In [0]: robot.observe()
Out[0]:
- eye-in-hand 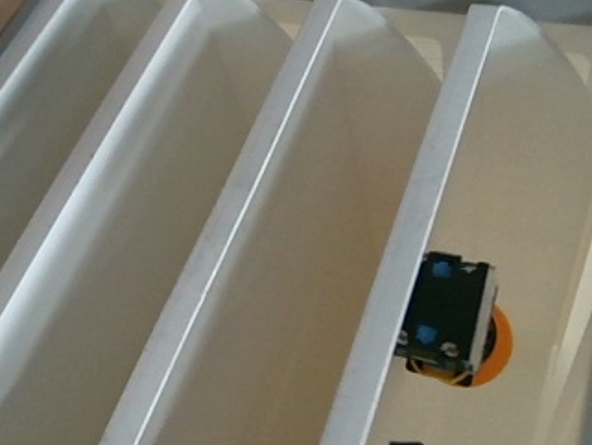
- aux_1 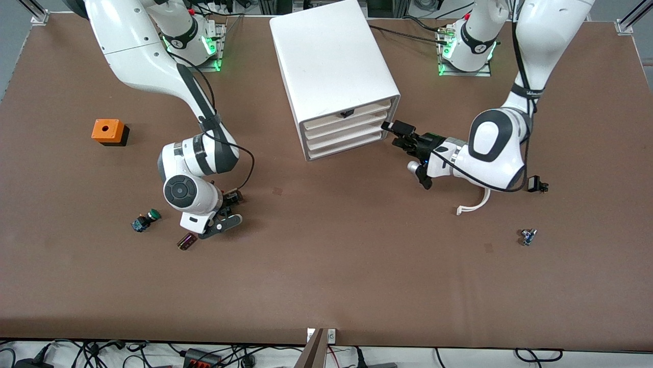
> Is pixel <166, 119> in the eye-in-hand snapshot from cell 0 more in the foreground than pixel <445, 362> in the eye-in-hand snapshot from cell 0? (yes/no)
No
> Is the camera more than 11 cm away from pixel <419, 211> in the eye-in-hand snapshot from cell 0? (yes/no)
Yes
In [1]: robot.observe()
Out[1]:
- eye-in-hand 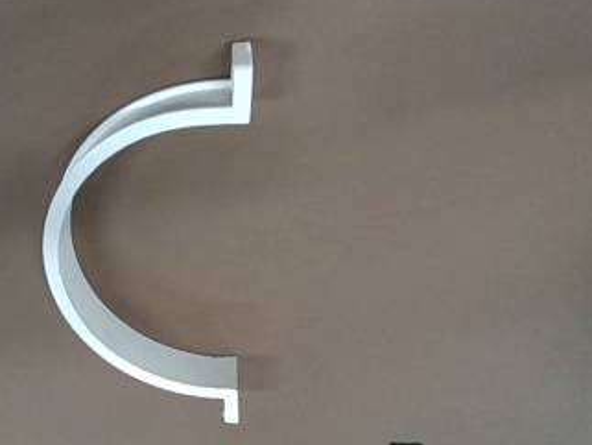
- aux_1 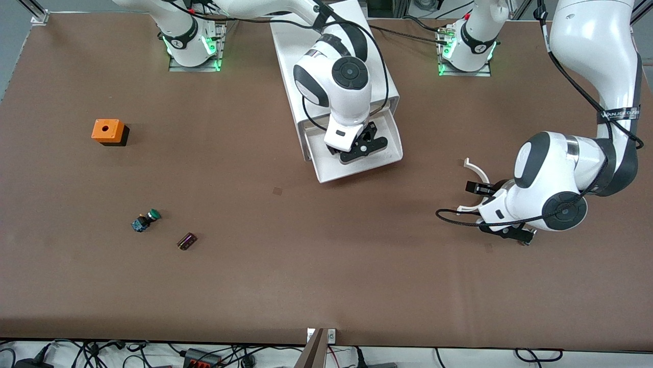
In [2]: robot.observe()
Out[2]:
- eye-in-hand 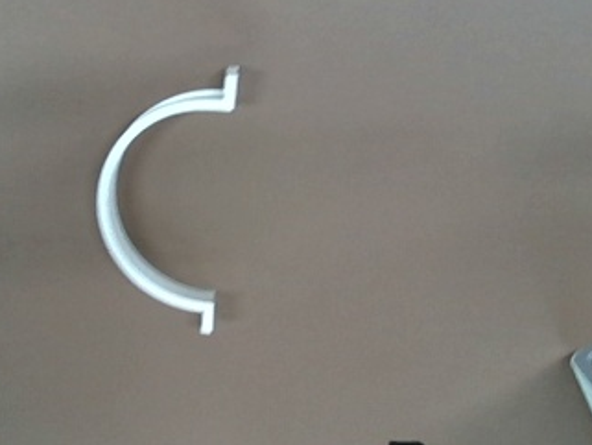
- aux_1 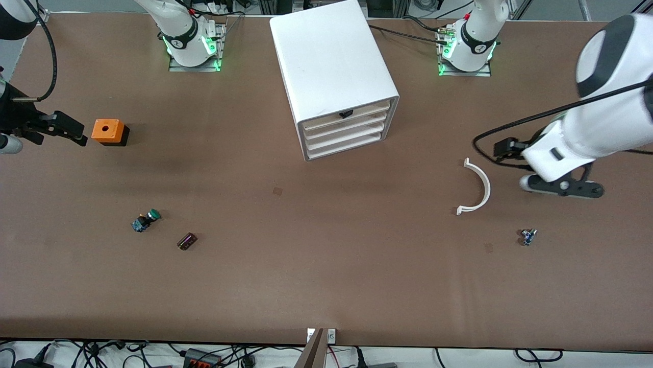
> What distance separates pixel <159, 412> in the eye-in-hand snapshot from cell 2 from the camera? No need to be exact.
58 cm
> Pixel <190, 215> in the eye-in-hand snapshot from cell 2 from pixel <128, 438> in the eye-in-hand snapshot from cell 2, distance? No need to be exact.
20 cm
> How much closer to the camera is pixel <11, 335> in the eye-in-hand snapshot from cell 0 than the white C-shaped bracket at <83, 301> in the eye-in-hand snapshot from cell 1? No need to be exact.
8 cm
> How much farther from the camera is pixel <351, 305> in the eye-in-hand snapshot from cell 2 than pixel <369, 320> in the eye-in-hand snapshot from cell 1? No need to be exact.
19 cm
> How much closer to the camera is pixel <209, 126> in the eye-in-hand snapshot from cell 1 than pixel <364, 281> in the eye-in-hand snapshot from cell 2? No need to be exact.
25 cm
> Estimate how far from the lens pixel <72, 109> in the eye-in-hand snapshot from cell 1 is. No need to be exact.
30 cm
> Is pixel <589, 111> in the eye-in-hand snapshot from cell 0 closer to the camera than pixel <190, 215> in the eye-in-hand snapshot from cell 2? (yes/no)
Yes
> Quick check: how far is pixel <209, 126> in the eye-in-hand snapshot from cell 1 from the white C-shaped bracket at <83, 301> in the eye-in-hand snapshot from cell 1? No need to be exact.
11 cm
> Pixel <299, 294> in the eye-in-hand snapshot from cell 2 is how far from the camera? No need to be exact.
56 cm
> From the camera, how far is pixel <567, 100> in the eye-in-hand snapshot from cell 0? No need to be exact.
31 cm
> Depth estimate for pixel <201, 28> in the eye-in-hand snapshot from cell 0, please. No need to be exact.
34 cm
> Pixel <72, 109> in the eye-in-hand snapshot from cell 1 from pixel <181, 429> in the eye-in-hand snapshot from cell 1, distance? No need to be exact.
20 cm
